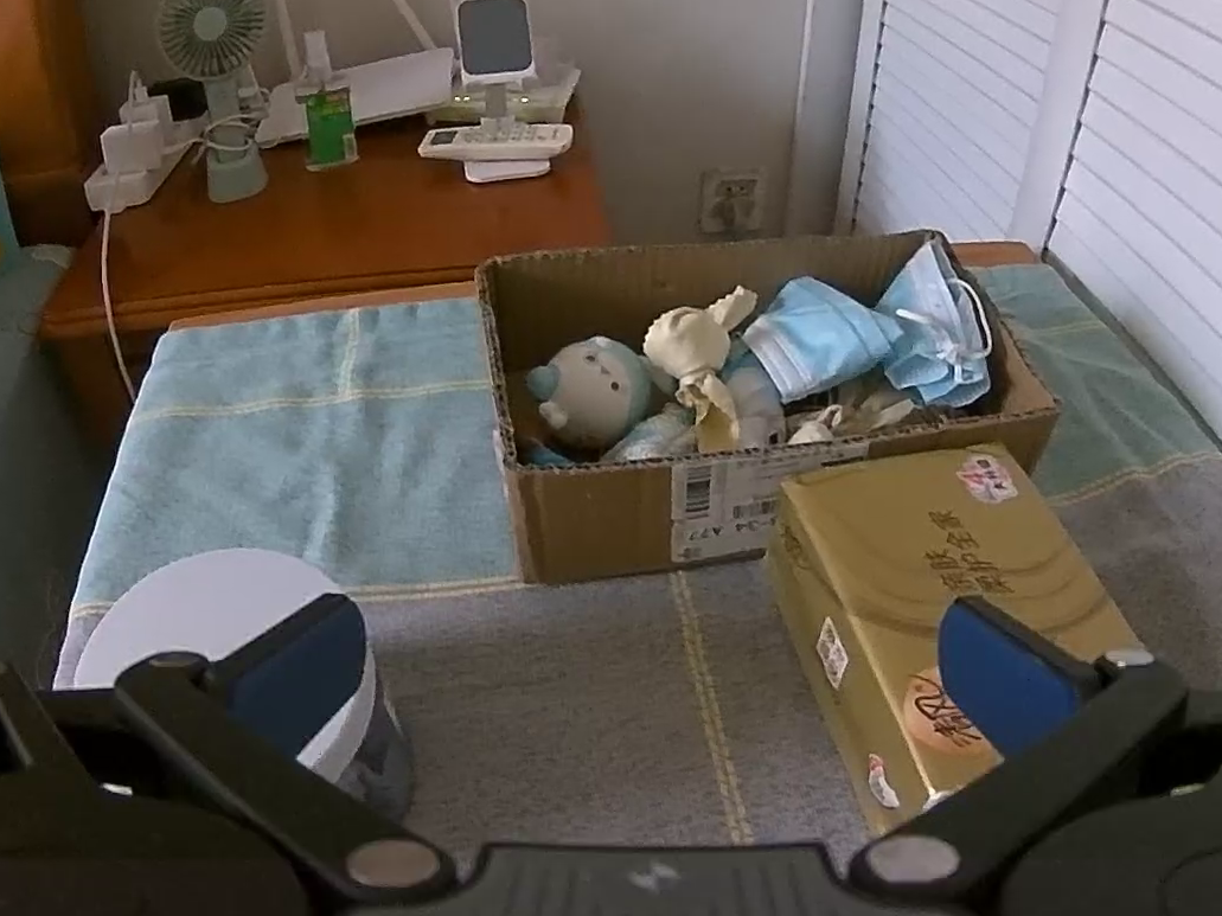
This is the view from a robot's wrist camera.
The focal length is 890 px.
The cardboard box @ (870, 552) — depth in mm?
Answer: 281
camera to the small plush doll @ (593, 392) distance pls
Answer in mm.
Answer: 358
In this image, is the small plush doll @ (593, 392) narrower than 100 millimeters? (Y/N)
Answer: Y
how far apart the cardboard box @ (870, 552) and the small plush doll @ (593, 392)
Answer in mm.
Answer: 133
